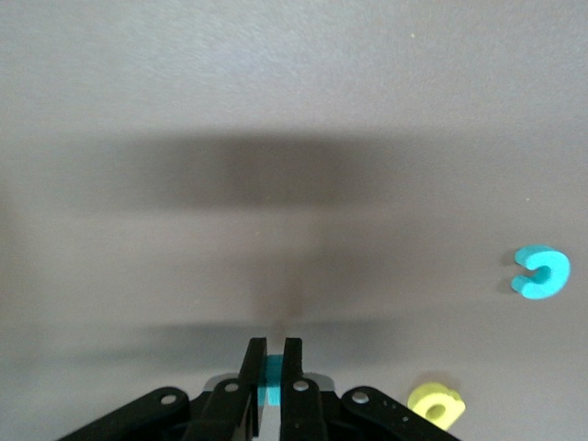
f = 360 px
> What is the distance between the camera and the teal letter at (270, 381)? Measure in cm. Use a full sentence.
The z-distance from the camera to the teal letter at (270, 381) is 14 cm.
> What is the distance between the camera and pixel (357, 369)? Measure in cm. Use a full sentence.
The z-distance from the camera to pixel (357, 369) is 18 cm.
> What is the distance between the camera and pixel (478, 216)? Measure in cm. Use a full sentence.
The z-distance from the camera to pixel (478, 216) is 16 cm.
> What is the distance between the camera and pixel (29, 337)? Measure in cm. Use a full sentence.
The z-distance from the camera to pixel (29, 337) is 16 cm.
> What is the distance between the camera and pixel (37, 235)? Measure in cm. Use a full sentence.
The z-distance from the camera to pixel (37, 235) is 15 cm.
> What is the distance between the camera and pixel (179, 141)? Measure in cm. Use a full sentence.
The z-distance from the camera to pixel (179, 141) is 14 cm.
